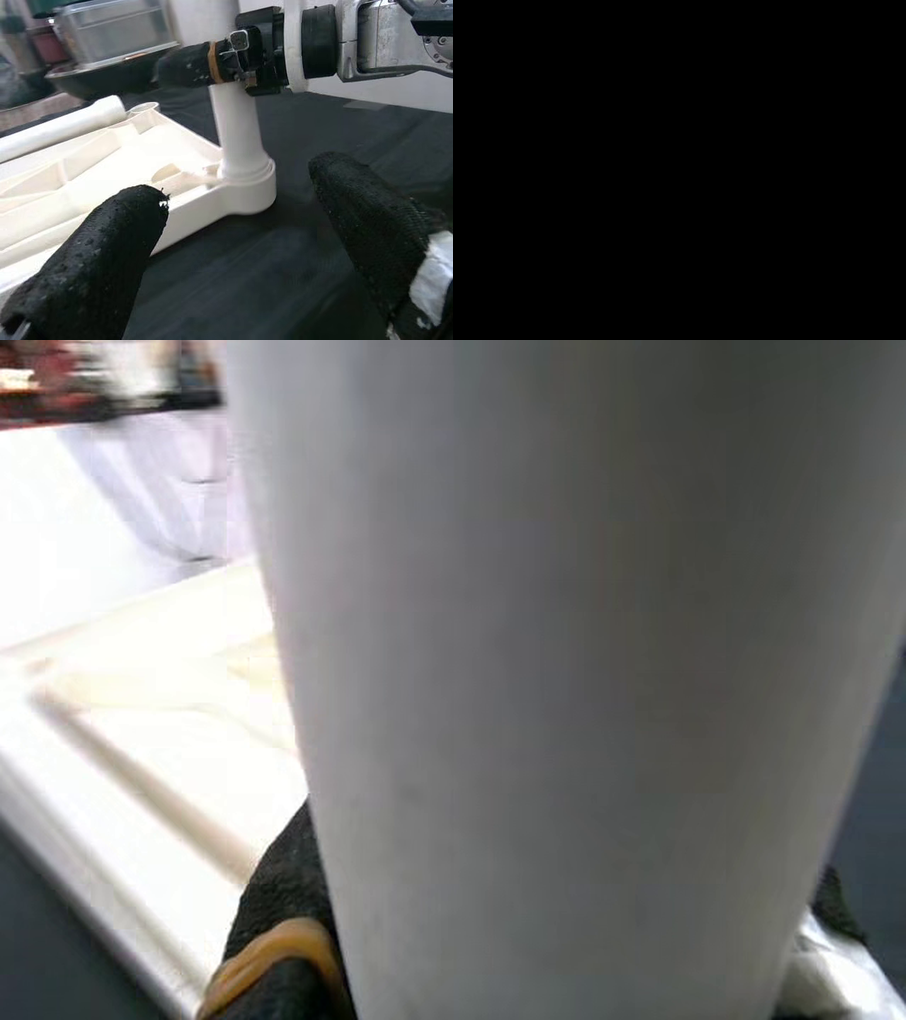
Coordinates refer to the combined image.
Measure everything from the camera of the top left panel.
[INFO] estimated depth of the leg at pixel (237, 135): 0.240 m
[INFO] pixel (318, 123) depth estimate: 0.422 m
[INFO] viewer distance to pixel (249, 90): 0.213 m
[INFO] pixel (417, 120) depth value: 0.376 m
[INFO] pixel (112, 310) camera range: 0.067 m
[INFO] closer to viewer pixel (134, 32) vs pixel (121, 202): Pixel (121, 202)
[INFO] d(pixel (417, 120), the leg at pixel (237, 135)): 0.286 m
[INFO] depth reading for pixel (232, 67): 0.197 m
